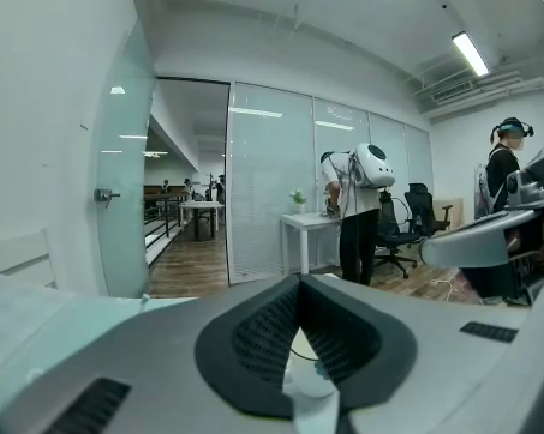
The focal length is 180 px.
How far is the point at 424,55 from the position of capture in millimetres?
1621

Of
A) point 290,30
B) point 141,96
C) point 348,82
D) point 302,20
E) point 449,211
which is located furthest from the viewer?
point 449,211

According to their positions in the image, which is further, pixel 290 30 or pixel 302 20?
pixel 290 30

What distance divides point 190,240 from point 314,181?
2.775 metres

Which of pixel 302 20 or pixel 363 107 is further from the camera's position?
pixel 363 107

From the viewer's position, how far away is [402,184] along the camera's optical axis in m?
2.738

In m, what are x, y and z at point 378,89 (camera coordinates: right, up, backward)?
(1.878, 2.240, -2.370)

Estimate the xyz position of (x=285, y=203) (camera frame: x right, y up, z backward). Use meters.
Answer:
(0.148, 0.156, -2.064)

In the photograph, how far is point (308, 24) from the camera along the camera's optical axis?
1563mm

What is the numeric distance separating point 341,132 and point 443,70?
2.743 meters

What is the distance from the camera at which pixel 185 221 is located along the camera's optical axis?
4674mm

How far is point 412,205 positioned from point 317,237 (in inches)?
63.52

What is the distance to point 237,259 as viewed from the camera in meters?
1.977

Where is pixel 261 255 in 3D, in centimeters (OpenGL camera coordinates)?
(-12.3, -43.5, -205.0)

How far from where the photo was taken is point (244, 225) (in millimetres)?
1959

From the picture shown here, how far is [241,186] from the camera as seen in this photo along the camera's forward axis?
1897 millimetres

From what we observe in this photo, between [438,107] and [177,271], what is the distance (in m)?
5.847

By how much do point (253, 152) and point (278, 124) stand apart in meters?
0.466

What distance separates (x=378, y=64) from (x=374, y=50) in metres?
0.606

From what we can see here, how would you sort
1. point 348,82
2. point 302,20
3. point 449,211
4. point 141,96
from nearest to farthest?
point 141,96
point 302,20
point 348,82
point 449,211

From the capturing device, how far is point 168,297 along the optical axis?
1.670 metres

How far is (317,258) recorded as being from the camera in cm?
221.2
